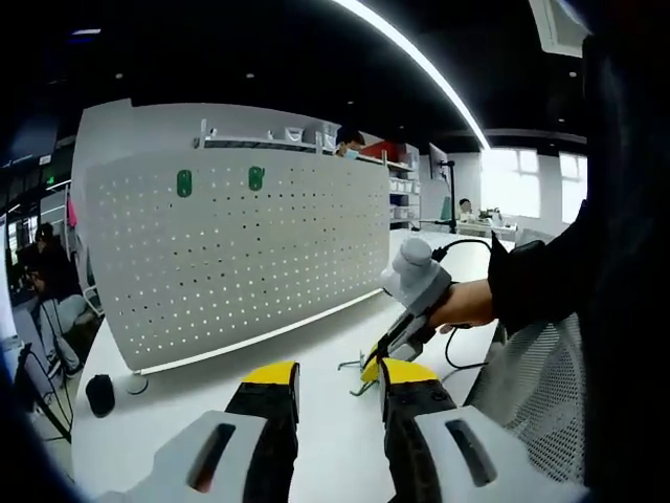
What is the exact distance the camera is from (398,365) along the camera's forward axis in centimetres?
9.0

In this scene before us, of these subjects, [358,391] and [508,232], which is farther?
[508,232]

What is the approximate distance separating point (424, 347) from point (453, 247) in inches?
42.49

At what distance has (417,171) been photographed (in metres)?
4.60

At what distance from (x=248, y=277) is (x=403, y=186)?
4.29 m

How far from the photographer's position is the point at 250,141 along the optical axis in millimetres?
2120

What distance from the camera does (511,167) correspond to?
12.669ft

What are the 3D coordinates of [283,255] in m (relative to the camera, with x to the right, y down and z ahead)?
(-0.105, -0.006, 0.426)

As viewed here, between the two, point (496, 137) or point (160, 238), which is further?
point (496, 137)

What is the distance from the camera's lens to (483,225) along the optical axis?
281.1 centimetres

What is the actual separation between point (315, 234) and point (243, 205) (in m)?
0.17

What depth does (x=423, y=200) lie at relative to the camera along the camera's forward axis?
16.539ft

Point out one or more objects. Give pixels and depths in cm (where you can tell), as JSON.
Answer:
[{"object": "white table", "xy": [314, 440], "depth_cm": 19.9}, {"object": "black puck", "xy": [101, 393]}, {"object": "chair", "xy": [540, 388]}, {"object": "white pegboard", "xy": [241, 250], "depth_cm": 36.7}, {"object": "hooks", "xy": [358, 365], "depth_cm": 34.5}]

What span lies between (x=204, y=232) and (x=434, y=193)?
17.903ft

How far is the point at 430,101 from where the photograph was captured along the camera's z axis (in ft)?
9.01

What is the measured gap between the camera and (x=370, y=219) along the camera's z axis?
577mm

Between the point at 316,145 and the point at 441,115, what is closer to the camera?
the point at 316,145

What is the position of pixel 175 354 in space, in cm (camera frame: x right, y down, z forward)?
(-29.4, 17.6, 29.6)
